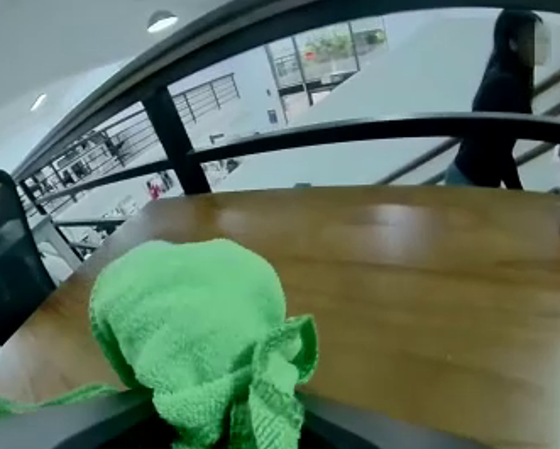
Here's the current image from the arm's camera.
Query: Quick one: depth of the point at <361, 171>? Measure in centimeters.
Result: 198.7 centimetres
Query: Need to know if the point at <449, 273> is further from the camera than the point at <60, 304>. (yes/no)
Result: no
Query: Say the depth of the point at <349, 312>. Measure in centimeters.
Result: 20.0 centimetres
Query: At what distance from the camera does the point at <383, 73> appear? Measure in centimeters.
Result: 159.1 centimetres
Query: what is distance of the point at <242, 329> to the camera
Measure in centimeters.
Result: 7.6 centimetres
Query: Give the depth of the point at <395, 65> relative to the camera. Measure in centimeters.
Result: 153.2 centimetres
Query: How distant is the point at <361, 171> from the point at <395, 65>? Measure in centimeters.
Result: 78.7 centimetres
